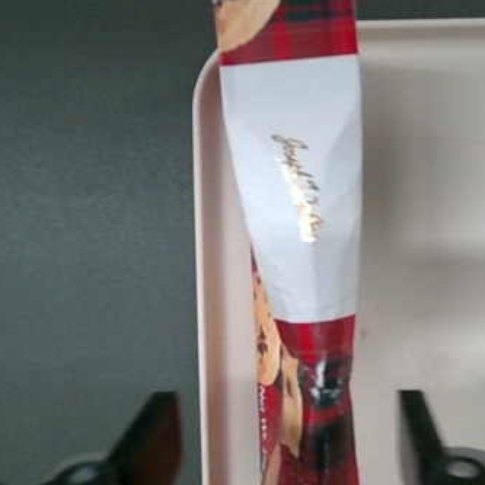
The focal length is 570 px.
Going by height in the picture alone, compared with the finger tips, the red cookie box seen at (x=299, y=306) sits higher.
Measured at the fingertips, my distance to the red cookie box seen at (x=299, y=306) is 3.2 cm.
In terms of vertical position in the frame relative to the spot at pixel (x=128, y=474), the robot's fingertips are further up.
